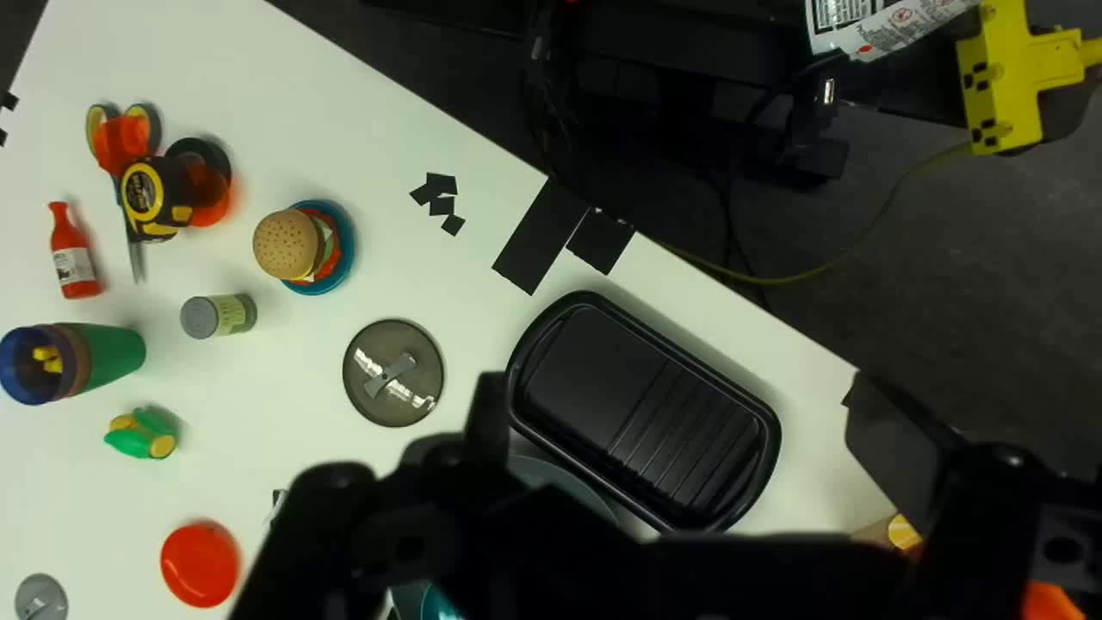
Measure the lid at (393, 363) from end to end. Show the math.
Physical size ≈ 11.2 cm
Endpoints: (393, 319), (393, 426)
Size in the image = 426 - 319 = 107 px
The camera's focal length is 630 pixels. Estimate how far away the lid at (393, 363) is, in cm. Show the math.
Depth = focal length · physical size / size in the image = 630 · 11.2 / 107 = 65.9 cm
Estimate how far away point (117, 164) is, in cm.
69.7
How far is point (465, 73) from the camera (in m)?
1.42
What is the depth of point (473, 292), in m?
0.64
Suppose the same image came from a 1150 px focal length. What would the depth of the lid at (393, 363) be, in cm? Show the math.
Depth = focal length · physical size / size in the image = 1150 · 11.2 / 107 = 120.4 cm
